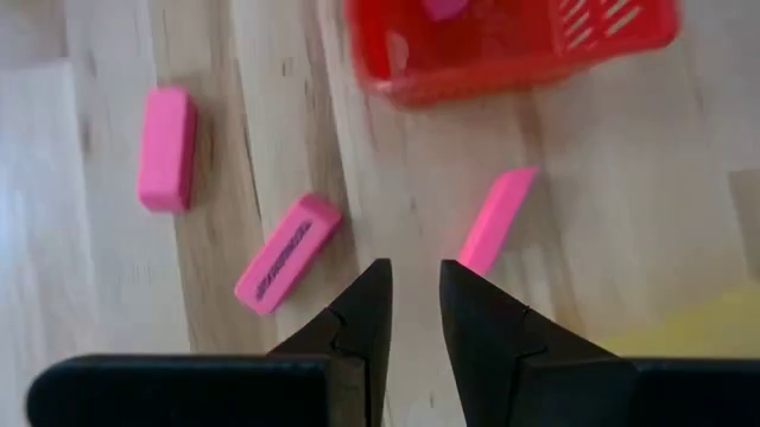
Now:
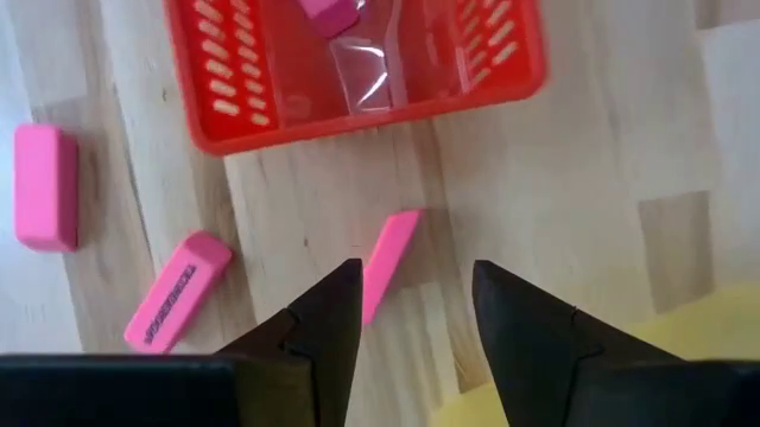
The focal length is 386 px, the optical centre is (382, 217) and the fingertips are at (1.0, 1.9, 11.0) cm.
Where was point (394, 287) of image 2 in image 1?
[503, 247]
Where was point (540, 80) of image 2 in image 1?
[673, 31]
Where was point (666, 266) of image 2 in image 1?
out of view
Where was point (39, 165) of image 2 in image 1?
[167, 127]
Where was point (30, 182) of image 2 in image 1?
[157, 142]
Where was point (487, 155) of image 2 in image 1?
[583, 125]
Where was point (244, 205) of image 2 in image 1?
[353, 169]
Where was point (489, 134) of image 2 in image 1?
[585, 105]
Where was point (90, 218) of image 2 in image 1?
[204, 181]
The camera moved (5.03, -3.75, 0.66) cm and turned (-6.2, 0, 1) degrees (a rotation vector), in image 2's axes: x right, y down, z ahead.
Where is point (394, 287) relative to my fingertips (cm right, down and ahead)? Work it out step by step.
Match in image 1: (503, 247)
Lens distortion: small
With the camera's turn undone = (503, 247) rotated by (6.2, 0, -1) degrees = (503, 203)
Disparity in x = 503 - 394 = 109 px
Pixels from centre = 503 - 382 = 121 px
Depth = (focal length * move right - pixels from centre * move ahead) / disparity = (386 * 5.03 - 121 * 0.66) / 109 = (1941.58 - 79.86) / 109 = 1861.72 / 109 = 17.1 cm
Right of the camera = (x - centre x) * depth / focal length = (394 - 382) * 17.1 / 386 = 0.5 cm
Down from the camera = (y - centre y) * depth / focal length = (287 - 217) * 17.1 / 386 = 3.1 cm
From the fingertips = (right, down, depth) - fingertips = (0.5, 3.1, 17.1) - (1.0, 1.9, 11.0) = (-0.5, 1.2, 6.1) cm
Would closing now pinch that exact spot? no
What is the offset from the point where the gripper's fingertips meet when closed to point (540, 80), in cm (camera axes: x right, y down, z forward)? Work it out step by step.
Match in image 1: (673, 31)
Lens distortion: small
With the camera's turn undone = (673, 31) rotated by (6.2, 0, -1) degrees = (687, -29)
Disparity in x = 687 - 540 = 147 px
Pixels from centre = 687 - 382 = 305 px
Depth = (focal length * move right - pixels from centre * move ahead) / disparity = (386 * 5.03 - 305 * 0.66) / 147 = (1941.58 - 201.3) / 147 = 1740.28 / 147 = 11.8 cm
Right of the camera = (x - centre x) * depth / focal length = (540 - 382) * 11.8 / 386 = 4.8 cm
Down from the camera = (y - centre y) * depth / focal length = (80 - 217) * 11.8 / 386 = -4.2 cm
From the fingertips = (right, down, depth) - fingertips = (4.8, -4.2, 11.8) - (1.0, 1.9, 11.0) = (3.8, -6.1, 0.8) cm
Would closing now pinch that exact spot? no
